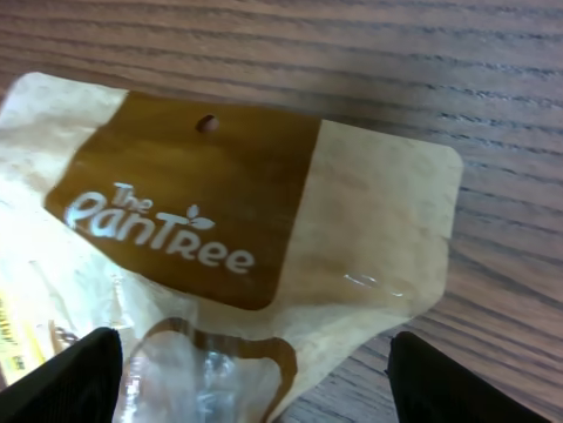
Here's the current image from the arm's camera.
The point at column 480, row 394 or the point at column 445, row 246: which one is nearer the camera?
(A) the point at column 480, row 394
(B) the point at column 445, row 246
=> (A) the point at column 480, row 394
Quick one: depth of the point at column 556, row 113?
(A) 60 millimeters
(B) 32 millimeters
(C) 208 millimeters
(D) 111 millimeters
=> (D) 111 millimeters
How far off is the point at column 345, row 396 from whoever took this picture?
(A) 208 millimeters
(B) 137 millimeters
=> (B) 137 millimeters
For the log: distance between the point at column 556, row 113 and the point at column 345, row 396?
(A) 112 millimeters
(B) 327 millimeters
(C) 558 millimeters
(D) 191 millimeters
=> (A) 112 millimeters
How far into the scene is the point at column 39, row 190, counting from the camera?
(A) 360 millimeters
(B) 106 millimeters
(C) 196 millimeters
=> (B) 106 millimeters
